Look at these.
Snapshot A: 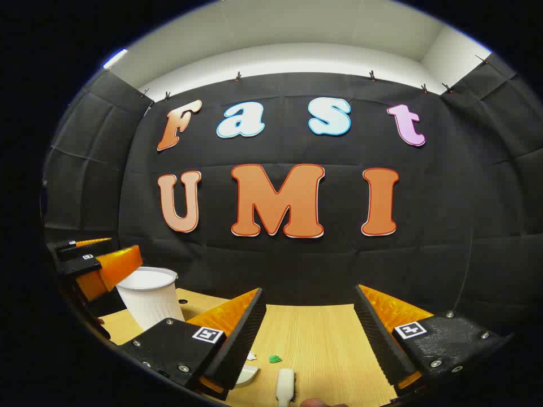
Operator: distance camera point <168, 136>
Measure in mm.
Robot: 818
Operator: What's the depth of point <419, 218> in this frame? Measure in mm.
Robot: 607
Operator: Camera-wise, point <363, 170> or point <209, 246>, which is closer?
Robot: point <363, 170>
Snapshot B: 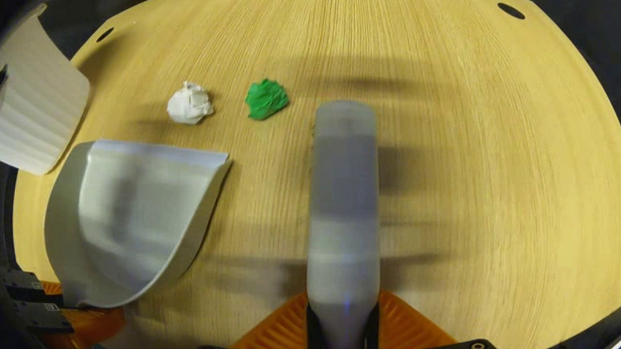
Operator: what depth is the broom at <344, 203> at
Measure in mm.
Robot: 115
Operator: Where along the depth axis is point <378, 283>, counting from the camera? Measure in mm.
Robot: 109
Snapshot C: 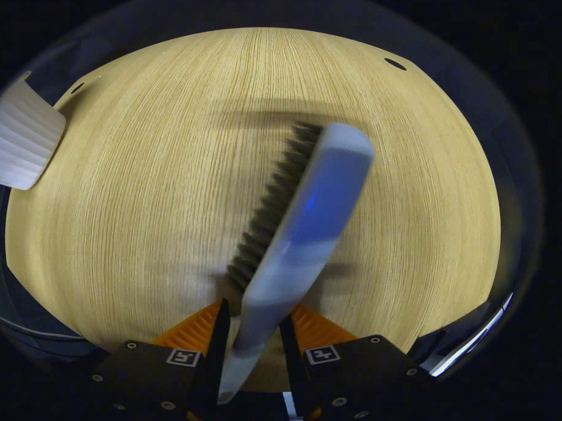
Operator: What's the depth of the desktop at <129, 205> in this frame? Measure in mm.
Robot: 153
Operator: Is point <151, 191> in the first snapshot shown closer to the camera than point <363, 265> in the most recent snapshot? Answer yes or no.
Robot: no
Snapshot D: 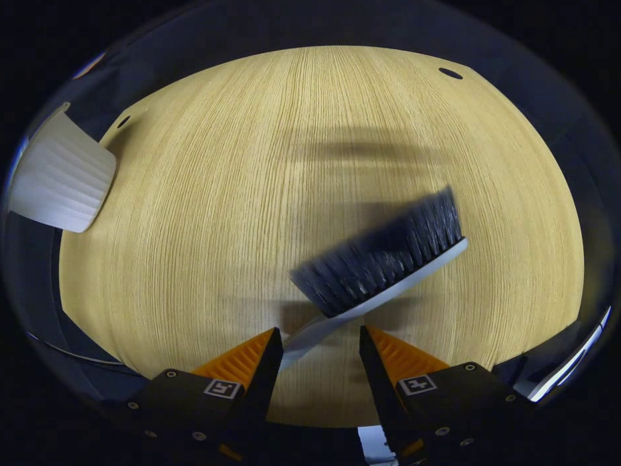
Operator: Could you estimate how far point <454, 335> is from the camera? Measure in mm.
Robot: 153
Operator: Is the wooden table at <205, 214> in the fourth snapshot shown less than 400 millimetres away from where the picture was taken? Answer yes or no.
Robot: yes
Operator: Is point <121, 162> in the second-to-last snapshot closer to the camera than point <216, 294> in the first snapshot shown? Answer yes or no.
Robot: yes
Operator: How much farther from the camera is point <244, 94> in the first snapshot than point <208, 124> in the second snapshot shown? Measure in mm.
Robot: 584
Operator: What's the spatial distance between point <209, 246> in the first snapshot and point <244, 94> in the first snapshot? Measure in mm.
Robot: 874
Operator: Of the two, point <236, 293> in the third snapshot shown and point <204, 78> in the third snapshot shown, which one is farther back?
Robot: point <204, 78> in the third snapshot shown
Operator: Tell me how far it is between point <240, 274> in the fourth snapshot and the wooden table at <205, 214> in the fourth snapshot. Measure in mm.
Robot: 83
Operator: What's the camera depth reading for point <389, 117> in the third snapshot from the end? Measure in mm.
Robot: 189
